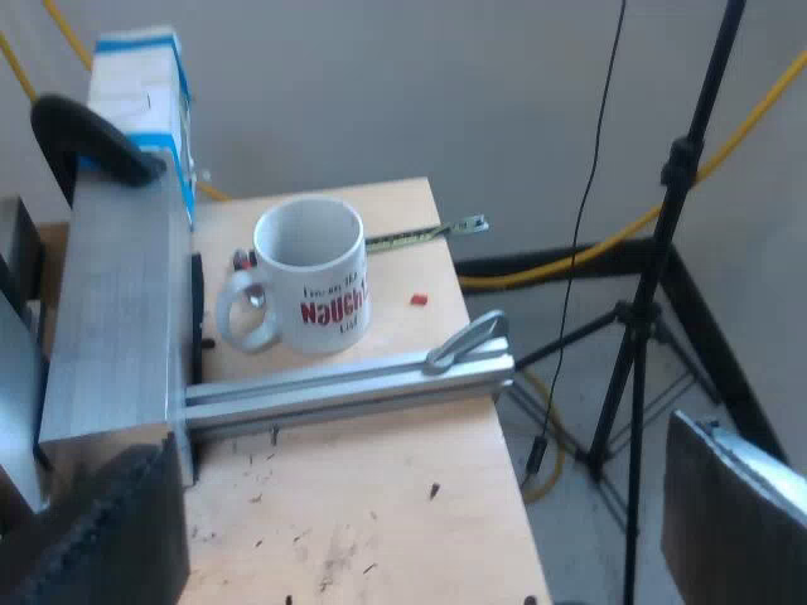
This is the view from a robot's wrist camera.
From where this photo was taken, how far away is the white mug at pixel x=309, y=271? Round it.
0.54 m

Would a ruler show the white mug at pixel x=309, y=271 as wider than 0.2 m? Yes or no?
no

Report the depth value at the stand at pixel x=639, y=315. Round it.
1.04 m

